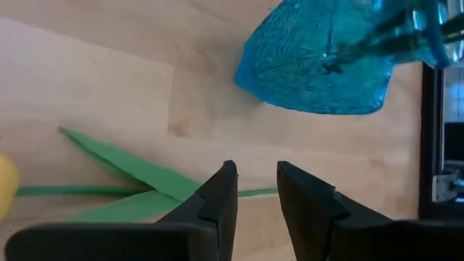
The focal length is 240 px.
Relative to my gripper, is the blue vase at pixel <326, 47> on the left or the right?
right
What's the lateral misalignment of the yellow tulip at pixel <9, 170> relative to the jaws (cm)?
left: 10.3 cm
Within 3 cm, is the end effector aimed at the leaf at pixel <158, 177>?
no
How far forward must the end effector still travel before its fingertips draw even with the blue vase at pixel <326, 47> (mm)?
35 mm
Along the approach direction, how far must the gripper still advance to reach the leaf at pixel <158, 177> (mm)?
33 mm
